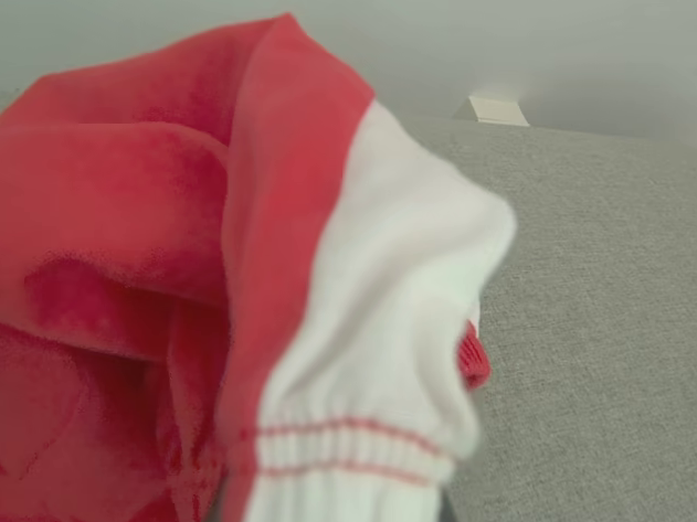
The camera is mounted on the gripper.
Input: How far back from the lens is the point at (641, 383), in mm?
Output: 232 mm
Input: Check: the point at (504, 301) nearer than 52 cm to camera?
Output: yes
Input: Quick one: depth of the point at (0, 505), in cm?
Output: 11.4 cm
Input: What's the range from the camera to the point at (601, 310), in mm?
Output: 246 mm
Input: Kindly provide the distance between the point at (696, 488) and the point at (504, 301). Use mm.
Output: 104 mm
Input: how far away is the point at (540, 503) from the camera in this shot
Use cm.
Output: 18.9 cm
